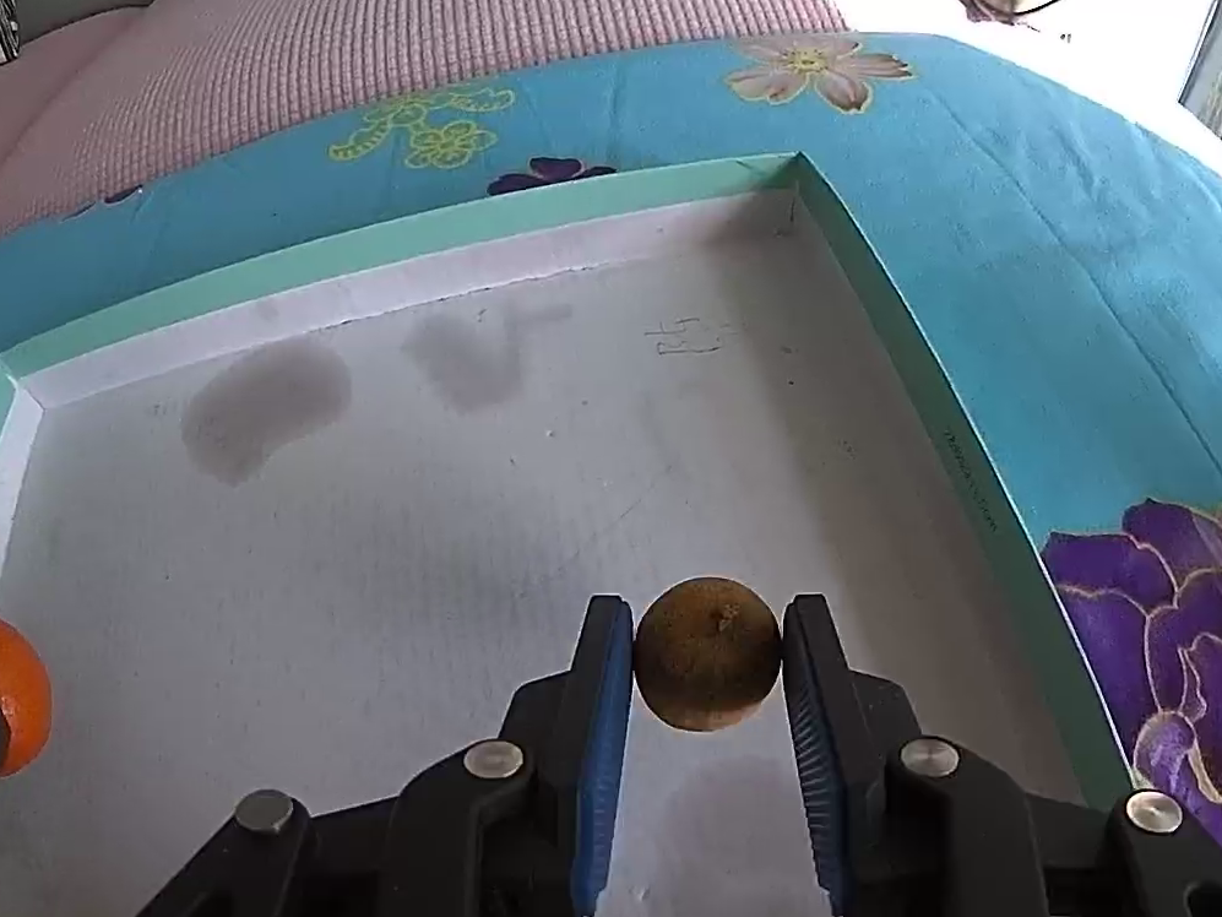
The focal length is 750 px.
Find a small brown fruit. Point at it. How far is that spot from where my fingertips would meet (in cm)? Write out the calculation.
Where the fingertips would meet: at (705, 632), depth ≈ 12.9 cm
Small brown fruit: at (705, 641), depth ≈ 11.7 cm
Forward = object depth − fingertip depth = 11.7 − 12.9 = -1.2 cm
Right of the fingertips ≈ 0.0 cm
Down from the fingertips ≈ -0.2 cm
Total distance = √(forward² + right² + down²) = √((-1.2)² + 0.0² + (-0.2)²) = 1.2 cm
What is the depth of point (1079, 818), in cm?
7.1
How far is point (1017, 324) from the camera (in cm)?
21.0
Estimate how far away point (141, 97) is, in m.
0.343
